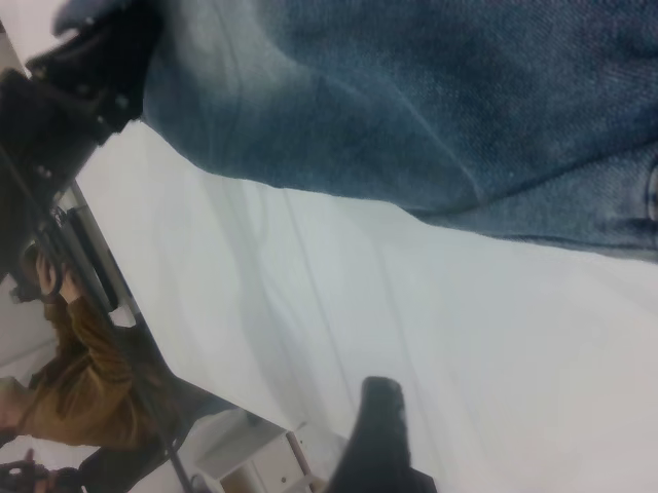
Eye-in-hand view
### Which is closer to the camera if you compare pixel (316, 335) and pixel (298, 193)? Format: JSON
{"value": "pixel (298, 193)"}

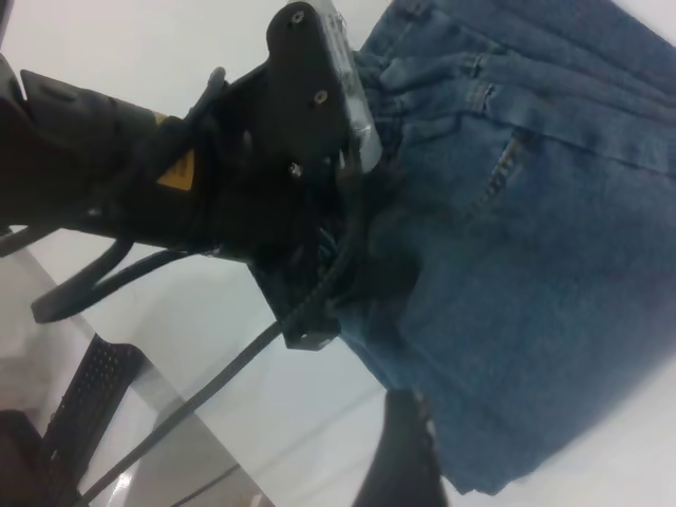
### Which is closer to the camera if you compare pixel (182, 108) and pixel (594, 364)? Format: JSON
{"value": "pixel (594, 364)"}

